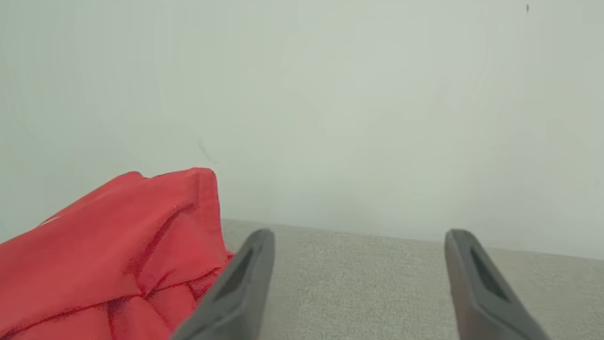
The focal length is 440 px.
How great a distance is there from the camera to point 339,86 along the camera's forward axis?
21.48 inches

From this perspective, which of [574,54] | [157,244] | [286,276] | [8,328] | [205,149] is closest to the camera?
[8,328]

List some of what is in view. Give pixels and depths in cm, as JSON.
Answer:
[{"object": "garment", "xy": [8, 335], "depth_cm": 23.3}]

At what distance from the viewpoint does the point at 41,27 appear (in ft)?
1.934

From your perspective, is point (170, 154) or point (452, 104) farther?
point (170, 154)

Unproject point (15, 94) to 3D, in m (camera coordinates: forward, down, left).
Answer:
(0.634, -0.102, 0.390)

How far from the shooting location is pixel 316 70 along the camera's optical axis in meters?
0.544

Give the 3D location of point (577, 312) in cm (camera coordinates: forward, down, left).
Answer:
(32.7, 11.7, -22.6)

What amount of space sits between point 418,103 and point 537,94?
0.145 m

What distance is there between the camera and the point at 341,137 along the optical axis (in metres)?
0.570

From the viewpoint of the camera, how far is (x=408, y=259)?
0.405 m

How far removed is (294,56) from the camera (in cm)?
54.3

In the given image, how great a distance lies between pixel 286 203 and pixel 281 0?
0.264 m

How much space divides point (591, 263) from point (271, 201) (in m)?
0.405

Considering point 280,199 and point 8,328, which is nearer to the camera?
point 8,328

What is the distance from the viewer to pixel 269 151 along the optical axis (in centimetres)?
59.6

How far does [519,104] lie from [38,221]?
725 mm

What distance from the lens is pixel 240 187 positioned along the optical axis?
2.049 feet
